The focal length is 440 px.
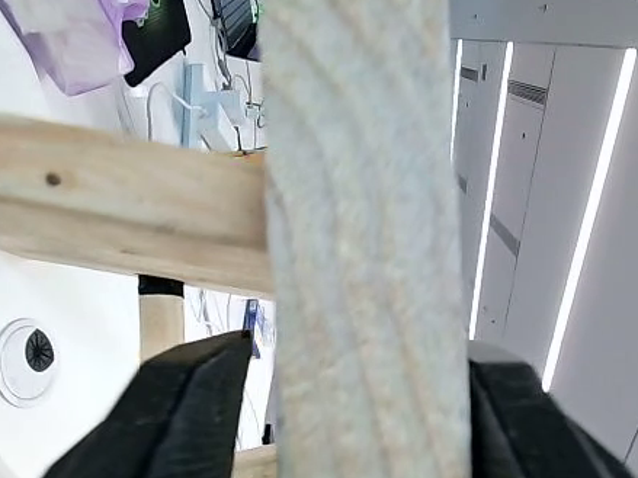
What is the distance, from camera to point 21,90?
1.053 feet

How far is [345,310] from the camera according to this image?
2.60 inches

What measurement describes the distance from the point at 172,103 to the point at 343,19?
57.0cm

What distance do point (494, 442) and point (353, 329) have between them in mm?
25

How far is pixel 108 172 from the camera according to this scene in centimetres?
8.2

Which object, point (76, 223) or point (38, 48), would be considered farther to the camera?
point (38, 48)

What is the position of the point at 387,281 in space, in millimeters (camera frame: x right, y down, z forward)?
(10, 7, 67)

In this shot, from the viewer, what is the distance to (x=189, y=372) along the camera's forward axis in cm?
7.4

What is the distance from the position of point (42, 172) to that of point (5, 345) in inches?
9.75

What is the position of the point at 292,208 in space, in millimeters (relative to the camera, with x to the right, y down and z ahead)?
(-4, -5, 71)

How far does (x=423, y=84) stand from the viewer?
7.5 centimetres

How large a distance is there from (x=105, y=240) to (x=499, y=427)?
8.8 cm

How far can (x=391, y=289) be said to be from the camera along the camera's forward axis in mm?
66

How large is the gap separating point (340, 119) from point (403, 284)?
28 mm

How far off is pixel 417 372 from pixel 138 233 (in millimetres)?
58

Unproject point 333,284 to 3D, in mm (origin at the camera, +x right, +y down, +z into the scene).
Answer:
(2, 7, 67)

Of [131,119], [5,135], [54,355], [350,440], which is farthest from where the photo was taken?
[131,119]

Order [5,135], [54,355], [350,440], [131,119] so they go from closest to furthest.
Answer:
1. [350,440]
2. [5,135]
3. [54,355]
4. [131,119]

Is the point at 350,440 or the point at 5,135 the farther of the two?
the point at 5,135

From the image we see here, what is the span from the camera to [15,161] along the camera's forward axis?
0.265ft

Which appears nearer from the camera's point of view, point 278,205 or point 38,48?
point 278,205

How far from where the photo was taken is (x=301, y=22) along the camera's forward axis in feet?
0.251

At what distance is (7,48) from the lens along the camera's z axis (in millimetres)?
314
